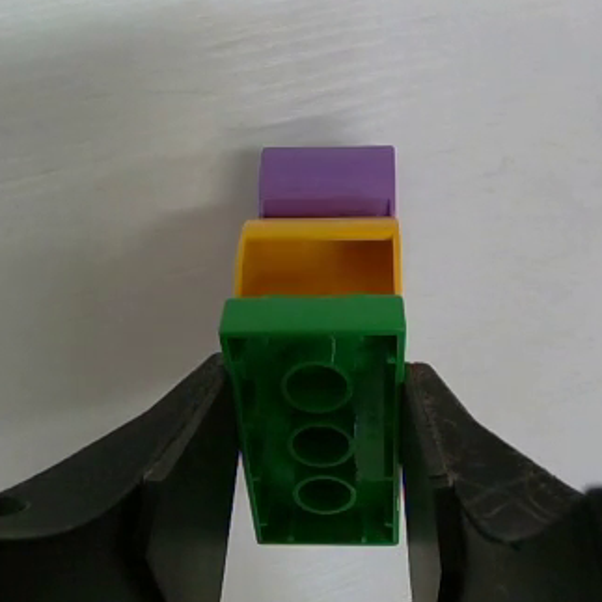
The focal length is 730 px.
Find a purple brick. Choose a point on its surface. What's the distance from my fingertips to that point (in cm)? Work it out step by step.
Where the fingertips would meet: pixel (321, 376), depth ≈ 14.9 cm
Purple brick: pixel (306, 183), depth ≈ 16.6 cm
Forward = object depth - fingertip depth = 16.6 - 14.9 = 1.7 cm
Right of the fingertips ≈ -0.4 cm
Down from the fingertips ≈ -4.2 cm
Total distance = sqrt(forward^2 + right^2 + down^2) = sqrt(1.7^2 + (-0.4)^2 + (-4.2)^2) = 4.5 cm
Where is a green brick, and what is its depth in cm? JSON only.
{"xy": [314, 362], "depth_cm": 12.6}
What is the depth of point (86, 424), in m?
0.222
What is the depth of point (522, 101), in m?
0.216
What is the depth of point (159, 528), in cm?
8.5
